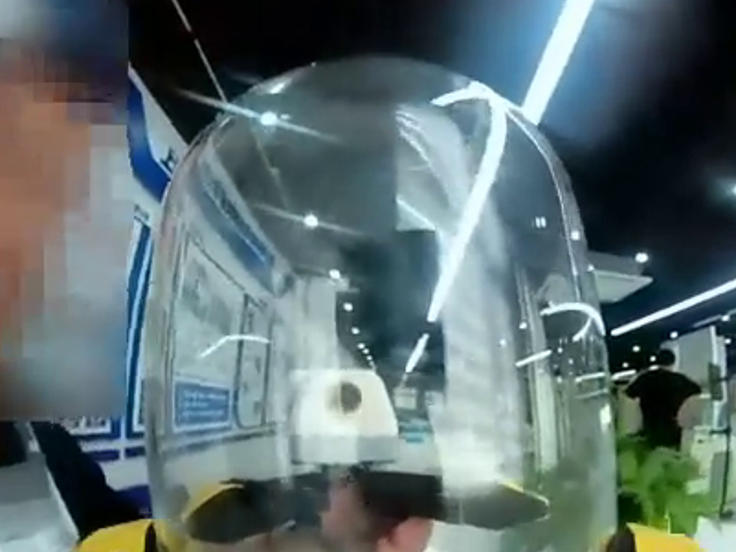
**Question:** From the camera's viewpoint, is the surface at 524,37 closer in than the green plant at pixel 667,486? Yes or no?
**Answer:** No

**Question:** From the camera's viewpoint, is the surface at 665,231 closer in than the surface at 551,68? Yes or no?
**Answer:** No

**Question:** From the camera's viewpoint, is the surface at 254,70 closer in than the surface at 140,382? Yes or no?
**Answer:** No

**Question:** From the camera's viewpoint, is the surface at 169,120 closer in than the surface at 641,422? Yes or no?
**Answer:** Yes

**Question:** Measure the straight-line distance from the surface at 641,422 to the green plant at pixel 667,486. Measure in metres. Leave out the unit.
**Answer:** 3.51

